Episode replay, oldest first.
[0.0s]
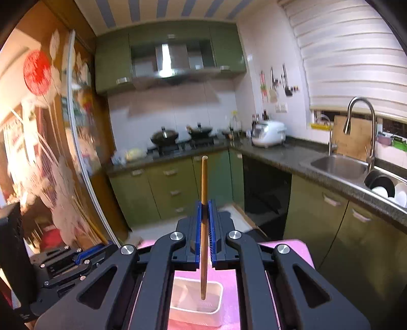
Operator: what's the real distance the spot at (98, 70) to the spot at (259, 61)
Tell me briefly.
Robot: They're about 1.83 metres apart.
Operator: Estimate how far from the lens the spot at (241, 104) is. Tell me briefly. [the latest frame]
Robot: It's roughly 2.00 metres from the lens.
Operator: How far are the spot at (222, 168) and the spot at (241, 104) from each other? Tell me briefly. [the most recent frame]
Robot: My estimate is 0.98 metres.
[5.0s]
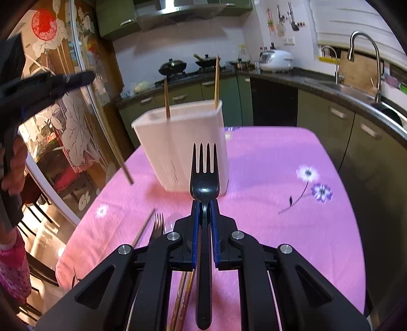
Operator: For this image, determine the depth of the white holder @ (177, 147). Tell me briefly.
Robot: It's roughly 0.24 metres from the lens.
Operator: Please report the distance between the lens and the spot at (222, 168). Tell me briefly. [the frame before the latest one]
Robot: Estimated at 1.69 metres.
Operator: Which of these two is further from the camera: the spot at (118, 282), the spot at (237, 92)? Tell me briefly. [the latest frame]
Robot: The spot at (237, 92), by depth.
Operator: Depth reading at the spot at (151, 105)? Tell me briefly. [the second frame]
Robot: Roughly 1.44 metres.
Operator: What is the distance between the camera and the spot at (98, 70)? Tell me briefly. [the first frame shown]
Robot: Depth: 1.18 metres.
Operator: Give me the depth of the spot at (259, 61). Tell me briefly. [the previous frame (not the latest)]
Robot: It's roughly 1.45 metres from the lens.
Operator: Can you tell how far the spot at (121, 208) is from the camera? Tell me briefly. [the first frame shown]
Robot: Looks like 1.51 metres.
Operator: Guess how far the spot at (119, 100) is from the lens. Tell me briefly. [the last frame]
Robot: It's 1.41 metres away.
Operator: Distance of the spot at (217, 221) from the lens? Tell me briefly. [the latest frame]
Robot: Approximately 0.10 metres.
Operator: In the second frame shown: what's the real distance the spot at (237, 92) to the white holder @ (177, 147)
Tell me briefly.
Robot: It's about 1.58 metres.
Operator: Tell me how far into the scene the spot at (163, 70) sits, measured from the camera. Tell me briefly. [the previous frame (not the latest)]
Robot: Roughly 1.34 metres.
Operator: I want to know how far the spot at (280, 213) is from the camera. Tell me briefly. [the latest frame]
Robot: Close to 0.23 metres.
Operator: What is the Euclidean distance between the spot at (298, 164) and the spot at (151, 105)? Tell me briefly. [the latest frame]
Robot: About 1.47 metres, straight-line.
